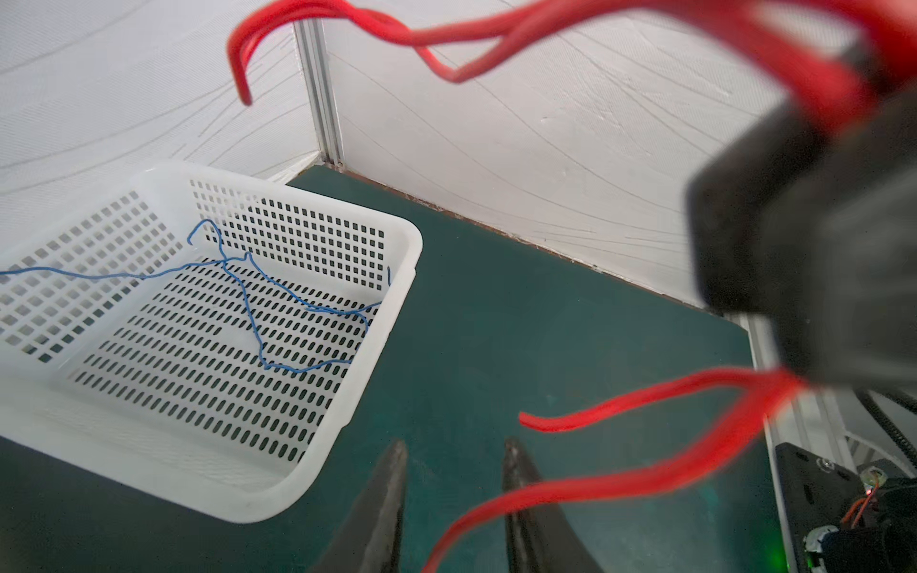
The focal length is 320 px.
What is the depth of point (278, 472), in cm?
27.6
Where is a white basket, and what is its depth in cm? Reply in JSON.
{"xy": [119, 351], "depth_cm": 33.4}
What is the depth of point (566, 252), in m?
0.553
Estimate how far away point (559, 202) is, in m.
0.502
